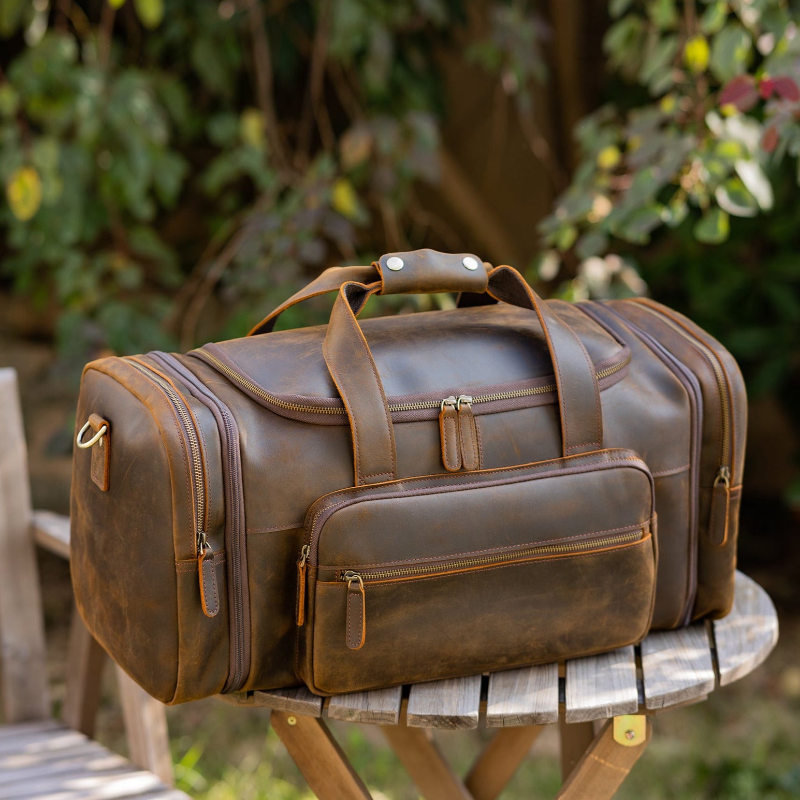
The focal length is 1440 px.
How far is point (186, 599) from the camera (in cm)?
109.0
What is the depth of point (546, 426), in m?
1.17
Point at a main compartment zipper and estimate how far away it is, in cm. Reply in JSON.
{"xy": [393, 406], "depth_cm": 113.4}
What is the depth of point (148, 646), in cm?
109.8
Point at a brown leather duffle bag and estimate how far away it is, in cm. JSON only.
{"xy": [407, 485], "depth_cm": 113.3}
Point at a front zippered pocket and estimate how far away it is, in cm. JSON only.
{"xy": [474, 572], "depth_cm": 113.6}
